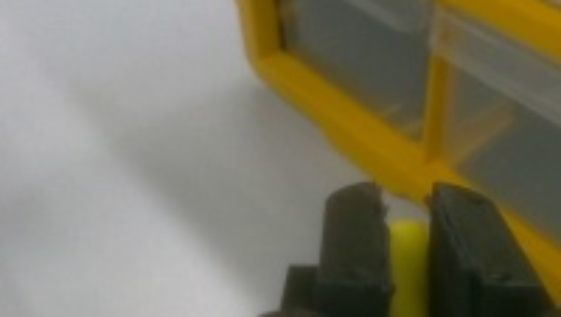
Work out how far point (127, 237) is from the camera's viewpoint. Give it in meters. 0.293 meters
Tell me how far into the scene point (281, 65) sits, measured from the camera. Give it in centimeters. 34.0 centimeters
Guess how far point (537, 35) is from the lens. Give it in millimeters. 186 millimeters
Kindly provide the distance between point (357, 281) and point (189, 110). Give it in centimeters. 29.0 centimeters
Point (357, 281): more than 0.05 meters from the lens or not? yes
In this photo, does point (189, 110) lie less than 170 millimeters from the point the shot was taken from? no
